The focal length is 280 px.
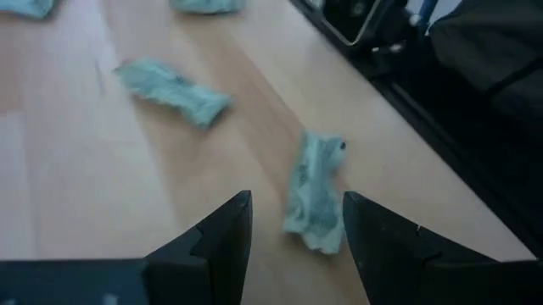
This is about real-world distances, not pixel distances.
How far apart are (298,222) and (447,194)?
3.49 inches

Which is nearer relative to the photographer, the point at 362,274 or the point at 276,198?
the point at 362,274

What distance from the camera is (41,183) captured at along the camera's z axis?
0.110 meters

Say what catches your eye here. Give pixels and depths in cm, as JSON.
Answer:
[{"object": "crumpled Stevia packet", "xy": [314, 191], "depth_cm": 12.3}]

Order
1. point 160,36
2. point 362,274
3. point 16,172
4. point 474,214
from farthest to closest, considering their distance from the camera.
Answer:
point 160,36 → point 474,214 → point 16,172 → point 362,274

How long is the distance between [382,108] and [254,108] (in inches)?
3.30

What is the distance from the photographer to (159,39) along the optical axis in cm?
17.4

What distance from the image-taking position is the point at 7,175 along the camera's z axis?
10.9 centimetres

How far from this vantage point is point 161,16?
0.189 meters

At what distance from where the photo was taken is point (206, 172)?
127 mm

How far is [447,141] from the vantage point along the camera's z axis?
166 mm

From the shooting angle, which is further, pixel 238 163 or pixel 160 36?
pixel 160 36

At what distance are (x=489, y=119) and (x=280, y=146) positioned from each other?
156 mm

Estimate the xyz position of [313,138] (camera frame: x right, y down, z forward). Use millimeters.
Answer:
(21, -9, 143)

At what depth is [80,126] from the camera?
12.8cm

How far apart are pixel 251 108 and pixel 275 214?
6.4 cm

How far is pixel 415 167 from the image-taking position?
153 mm

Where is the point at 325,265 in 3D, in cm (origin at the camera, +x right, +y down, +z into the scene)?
(2.1, 4.5, 11.3)
